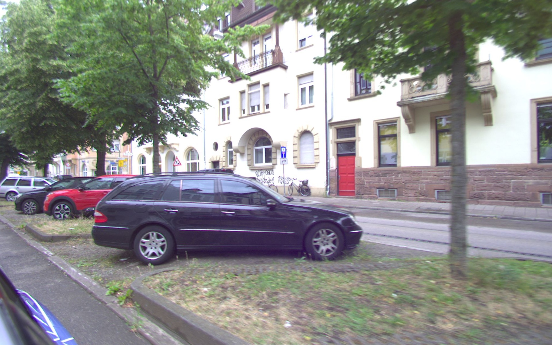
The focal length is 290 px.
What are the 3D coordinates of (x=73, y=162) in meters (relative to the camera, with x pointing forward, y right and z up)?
(48.50, -33.46, 1.43)

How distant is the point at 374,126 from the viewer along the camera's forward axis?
14849 mm

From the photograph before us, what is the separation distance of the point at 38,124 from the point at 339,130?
1447 cm

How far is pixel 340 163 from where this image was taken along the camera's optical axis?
16.3m

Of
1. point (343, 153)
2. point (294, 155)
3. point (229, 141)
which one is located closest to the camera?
point (343, 153)

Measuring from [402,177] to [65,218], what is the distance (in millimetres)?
13760

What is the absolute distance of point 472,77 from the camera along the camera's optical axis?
3176mm

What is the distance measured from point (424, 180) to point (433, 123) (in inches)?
102

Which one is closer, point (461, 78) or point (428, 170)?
point (461, 78)

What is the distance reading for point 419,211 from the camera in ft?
36.0

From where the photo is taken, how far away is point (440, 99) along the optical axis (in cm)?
1215

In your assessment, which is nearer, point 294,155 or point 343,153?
point 343,153

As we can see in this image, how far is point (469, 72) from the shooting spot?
3130 millimetres

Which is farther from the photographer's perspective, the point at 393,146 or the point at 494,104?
the point at 393,146

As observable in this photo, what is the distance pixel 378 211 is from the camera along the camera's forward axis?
11.3 m

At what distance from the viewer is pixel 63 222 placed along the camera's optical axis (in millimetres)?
8060

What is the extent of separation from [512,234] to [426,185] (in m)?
6.71

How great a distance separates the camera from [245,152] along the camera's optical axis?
21.3 meters

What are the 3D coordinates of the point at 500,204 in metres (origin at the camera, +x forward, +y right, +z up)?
(11.29, 9.01, -1.27)

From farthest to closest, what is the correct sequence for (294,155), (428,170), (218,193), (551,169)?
(294,155), (428,170), (551,169), (218,193)

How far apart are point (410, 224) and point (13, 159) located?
24668mm

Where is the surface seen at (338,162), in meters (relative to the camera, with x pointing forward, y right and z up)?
(16.37, 3.82, 0.50)

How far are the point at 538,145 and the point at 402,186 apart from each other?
16.6 feet
